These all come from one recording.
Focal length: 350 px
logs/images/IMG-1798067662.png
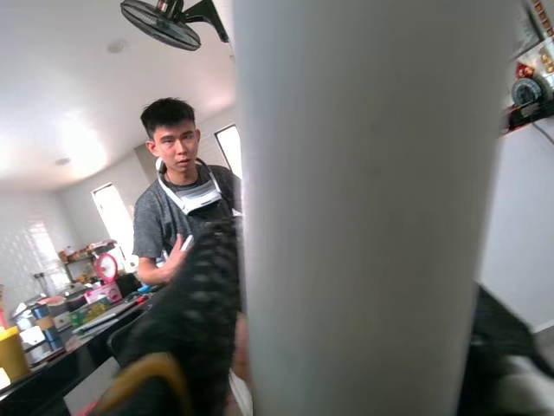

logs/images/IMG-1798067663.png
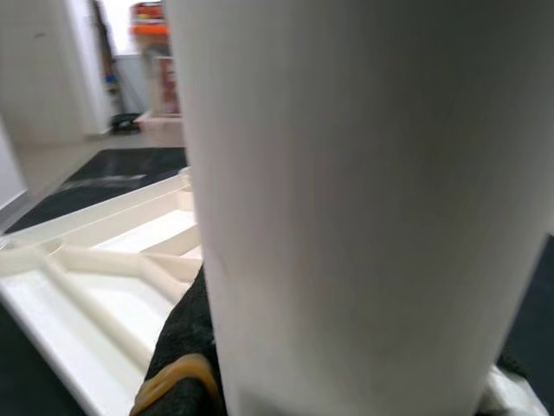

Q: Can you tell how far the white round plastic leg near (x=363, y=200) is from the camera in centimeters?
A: 4.8 cm or so.
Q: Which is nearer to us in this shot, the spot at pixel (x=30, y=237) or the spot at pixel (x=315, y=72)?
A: The spot at pixel (x=315, y=72) is the nearer one.
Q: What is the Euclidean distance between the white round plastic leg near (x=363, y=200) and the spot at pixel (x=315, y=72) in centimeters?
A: My estimate is 1.8 cm.
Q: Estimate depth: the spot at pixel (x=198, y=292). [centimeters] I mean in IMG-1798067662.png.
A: Close to 6.3 cm.
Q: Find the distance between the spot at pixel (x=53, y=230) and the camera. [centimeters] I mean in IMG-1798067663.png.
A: That's 34.6 cm.
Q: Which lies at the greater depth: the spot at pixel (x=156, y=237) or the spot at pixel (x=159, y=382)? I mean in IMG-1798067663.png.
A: Farther: the spot at pixel (x=156, y=237)
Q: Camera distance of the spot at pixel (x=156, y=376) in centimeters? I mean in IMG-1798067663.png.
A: That's 6.0 cm.
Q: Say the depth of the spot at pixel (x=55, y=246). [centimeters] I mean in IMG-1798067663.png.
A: The depth is 34.0 cm.
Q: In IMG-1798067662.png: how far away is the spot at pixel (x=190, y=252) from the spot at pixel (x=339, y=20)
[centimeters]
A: 5.2 cm
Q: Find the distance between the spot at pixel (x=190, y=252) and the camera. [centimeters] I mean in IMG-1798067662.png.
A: Roughly 7.4 cm.
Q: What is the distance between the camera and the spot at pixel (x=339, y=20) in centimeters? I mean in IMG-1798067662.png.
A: It's about 4.5 cm away.
